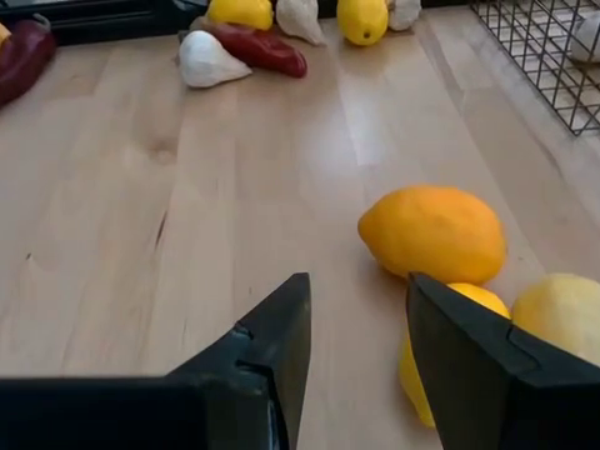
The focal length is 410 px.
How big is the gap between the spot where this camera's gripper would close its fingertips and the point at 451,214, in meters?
0.12

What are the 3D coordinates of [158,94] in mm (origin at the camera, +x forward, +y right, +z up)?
(391, -135, 125)

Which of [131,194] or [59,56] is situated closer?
[131,194]

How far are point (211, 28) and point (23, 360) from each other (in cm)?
31.7

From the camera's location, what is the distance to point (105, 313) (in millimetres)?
244

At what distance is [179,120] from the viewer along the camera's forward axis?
0.36 metres

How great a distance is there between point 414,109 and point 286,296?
0.30m

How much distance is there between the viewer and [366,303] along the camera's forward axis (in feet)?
0.77

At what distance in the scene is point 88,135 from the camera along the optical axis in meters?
0.36

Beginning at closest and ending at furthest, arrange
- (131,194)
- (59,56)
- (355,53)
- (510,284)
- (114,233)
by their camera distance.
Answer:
1. (510,284)
2. (114,233)
3. (131,194)
4. (355,53)
5. (59,56)

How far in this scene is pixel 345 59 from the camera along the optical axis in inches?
15.95

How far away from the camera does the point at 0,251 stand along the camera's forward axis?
28.1cm

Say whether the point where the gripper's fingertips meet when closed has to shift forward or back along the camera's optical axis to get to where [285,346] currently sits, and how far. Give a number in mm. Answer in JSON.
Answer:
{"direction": "back", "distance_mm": 40}

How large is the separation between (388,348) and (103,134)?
297mm

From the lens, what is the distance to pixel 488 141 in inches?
12.28

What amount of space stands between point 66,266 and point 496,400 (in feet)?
0.91

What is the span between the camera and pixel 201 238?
275mm

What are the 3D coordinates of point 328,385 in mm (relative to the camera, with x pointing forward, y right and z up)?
(206, 15, -82)

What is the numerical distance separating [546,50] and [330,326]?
355mm

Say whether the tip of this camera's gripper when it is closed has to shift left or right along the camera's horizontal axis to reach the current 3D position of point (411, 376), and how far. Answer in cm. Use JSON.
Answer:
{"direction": "right", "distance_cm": 3.7}

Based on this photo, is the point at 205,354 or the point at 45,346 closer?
the point at 205,354

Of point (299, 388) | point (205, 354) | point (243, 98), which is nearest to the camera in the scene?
point (205, 354)

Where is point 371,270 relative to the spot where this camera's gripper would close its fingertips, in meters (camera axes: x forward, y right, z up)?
(0.138, 0.029, -0.010)

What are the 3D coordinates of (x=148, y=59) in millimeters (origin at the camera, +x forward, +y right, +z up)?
(434, -160, 176)

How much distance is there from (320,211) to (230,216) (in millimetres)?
63

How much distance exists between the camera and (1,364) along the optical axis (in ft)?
0.75

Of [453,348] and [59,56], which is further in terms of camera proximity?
[59,56]
